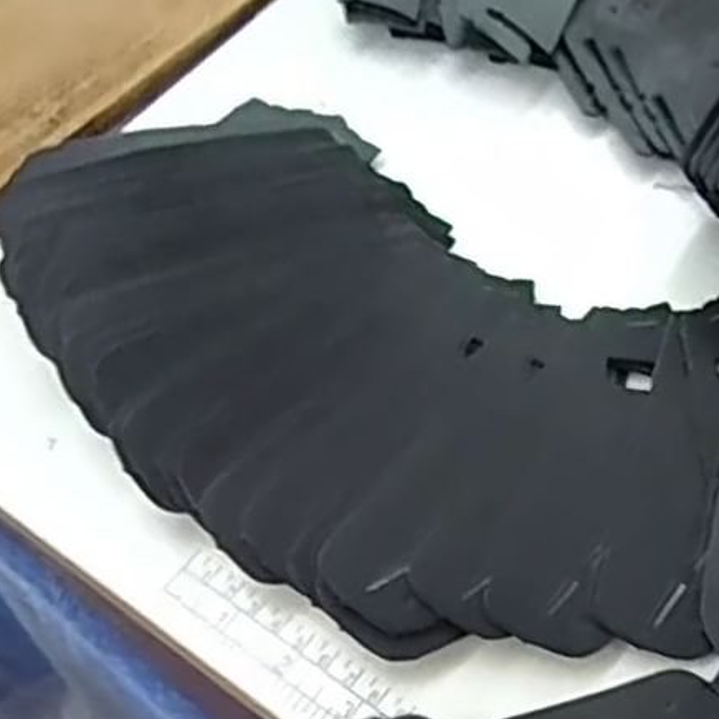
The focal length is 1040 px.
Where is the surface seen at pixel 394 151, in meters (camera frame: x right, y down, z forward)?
(0.016, -0.084, 0.448)

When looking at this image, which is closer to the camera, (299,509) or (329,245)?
(299,509)

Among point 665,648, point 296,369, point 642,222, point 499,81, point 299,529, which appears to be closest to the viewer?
point 665,648

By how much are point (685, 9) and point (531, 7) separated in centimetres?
6.7

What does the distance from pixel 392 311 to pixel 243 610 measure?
11.5 cm

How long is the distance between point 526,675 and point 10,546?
15.22 inches

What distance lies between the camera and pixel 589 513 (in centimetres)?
32.0

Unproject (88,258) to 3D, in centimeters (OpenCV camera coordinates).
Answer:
(-9.3, -3.3, 39.5)

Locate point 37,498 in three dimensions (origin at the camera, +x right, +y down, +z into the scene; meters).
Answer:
(-0.111, 0.050, 0.381)

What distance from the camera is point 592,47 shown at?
450 millimetres

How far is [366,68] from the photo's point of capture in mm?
480

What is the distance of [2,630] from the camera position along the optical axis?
0.69 meters

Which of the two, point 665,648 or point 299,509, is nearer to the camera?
point 665,648

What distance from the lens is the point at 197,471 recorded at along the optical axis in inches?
13.42

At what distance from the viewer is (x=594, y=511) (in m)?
0.32

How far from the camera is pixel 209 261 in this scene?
1.287ft

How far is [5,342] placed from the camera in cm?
42.7

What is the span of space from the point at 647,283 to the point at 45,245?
218 millimetres

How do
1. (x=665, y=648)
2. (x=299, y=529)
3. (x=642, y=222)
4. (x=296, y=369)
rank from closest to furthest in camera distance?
(x=665, y=648), (x=299, y=529), (x=296, y=369), (x=642, y=222)

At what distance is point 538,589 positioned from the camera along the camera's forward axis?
1.008 ft

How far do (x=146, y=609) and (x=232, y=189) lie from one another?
16.3 cm

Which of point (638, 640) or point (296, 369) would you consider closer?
point (638, 640)
